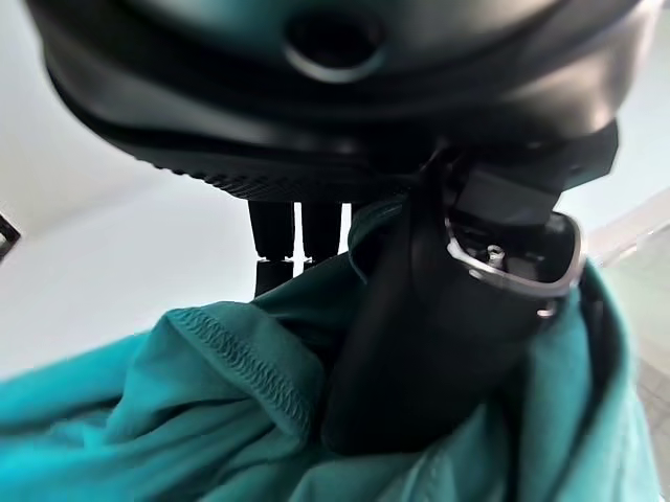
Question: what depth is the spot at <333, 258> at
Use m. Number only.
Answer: 0.105

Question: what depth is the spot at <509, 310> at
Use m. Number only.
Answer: 0.064

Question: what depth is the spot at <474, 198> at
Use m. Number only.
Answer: 0.063

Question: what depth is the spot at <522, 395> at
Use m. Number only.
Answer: 0.079

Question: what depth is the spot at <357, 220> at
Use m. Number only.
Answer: 0.092

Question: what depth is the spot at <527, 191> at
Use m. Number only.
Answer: 0.061

